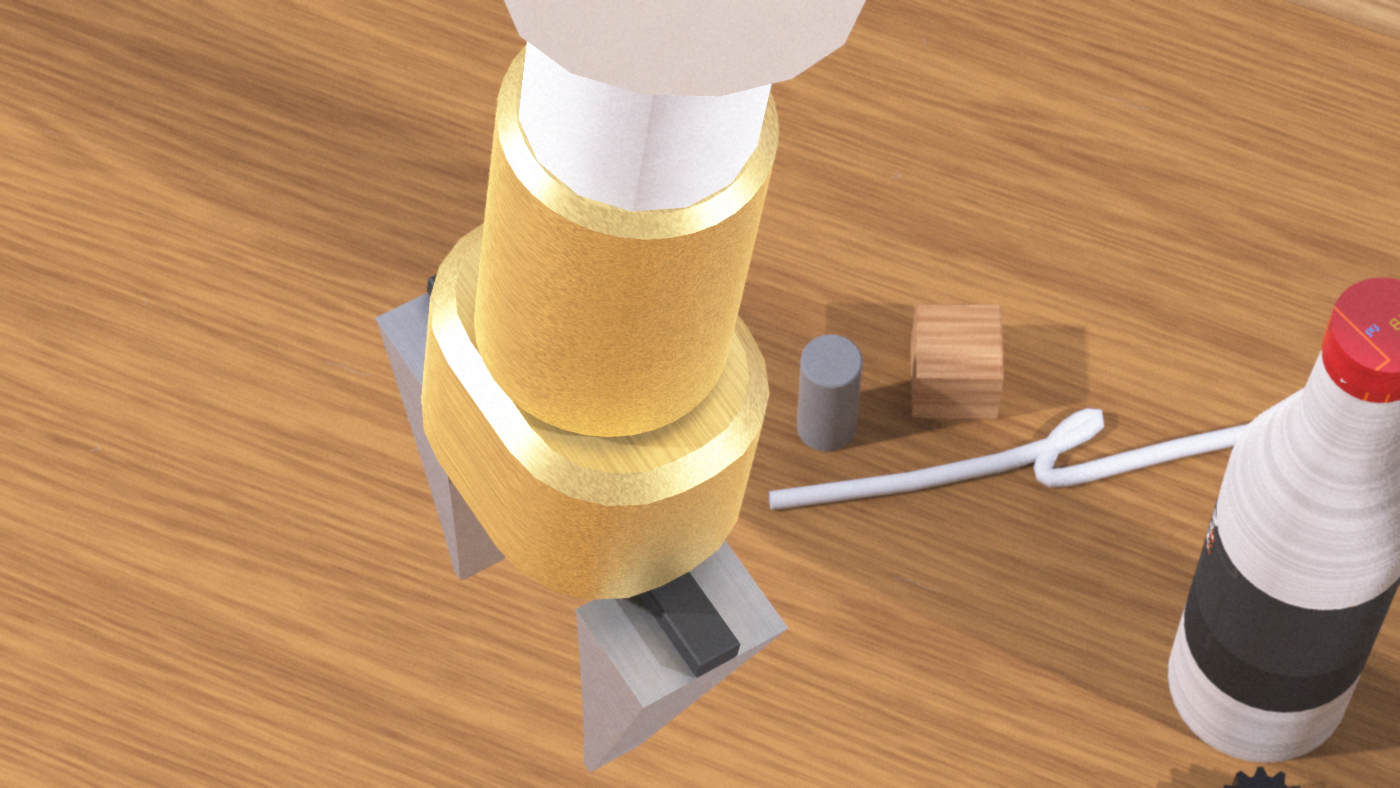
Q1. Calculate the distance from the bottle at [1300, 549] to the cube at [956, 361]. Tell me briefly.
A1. Best guess: 19.4 centimetres.

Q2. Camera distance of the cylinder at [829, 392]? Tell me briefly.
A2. About 111.8 centimetres.

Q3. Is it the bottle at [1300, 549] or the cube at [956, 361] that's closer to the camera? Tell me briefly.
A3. The bottle, it seems.

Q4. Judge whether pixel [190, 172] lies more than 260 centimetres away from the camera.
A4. no

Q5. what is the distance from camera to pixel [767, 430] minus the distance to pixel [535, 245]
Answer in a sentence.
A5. Depth difference is 59.7 centimetres.

